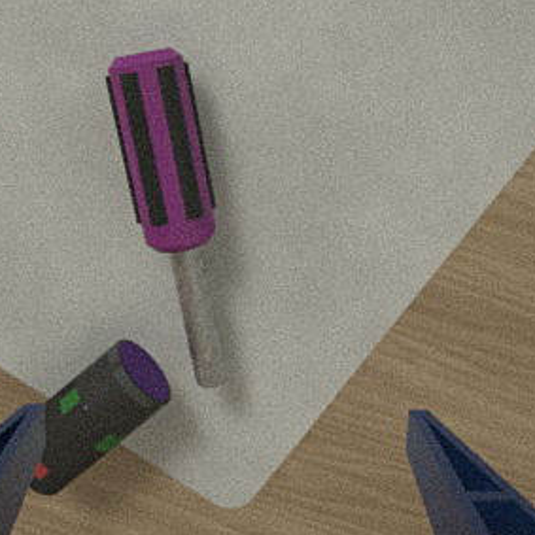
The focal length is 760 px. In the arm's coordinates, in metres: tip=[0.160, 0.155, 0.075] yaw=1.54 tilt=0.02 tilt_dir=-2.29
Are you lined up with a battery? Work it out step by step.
Battery: pixel (99, 413)
Spot straight below the gripper: (238, 235)
Error right in the image: about -0.042 m
Error up in the image: about -0.051 m
Image right, in the arm's axes = (cos(yaw), sin(yaw)) = (cos(1.54), sin(1.54)) = (0.031, 1.000)
Image up, in the arm's axes = (-sin(yaw), cos(yaw)) = (-1.000, 0.031)
Move = error right * image right + error up * image up = -0.042 * (0.031, 1.000) + (-0.051) * (-1.000, 0.031) = (0.050, -0.044) m
Target = tip + move = (0.160, 0.155) + (0.050, -0.044) = (0.210, 0.111) m
Distance to move = sqrt(0.050^2 + (-0.044)^2) = 0.067 m
Lined up (within 0.02 m)? 0.067 >= 0.02, so no
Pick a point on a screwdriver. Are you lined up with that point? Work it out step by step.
Screwdriver: pixel (171, 184)
Spot straight below the gripper: (238, 235)
Error right in the image: about -0.021 m
Error up in the image: about 0.021 m
Image right, in the arm's axes = (cos(yaw), sin(yaw)) = (cos(1.54), sin(1.54)) = (0.031, 1.000)
Image up, in the arm's axes = (-sin(yaw), cos(yaw)) = (-1.000, 0.031)
Move = error right * image right + error up * image up = -0.021 * (0.031, 1.000) + 0.021 * (-1.000, 0.031) = (-0.022, -0.020) m
Target = tip + move = (0.160, 0.155) + (-0.022, -0.020) = (0.138, 0.135) m
Distance to move = sqrt((-0.022)^2 + (-0.020)^2) = 0.030 m
Lined up (within 0.02 m)? 0.030 >= 0.02, so no
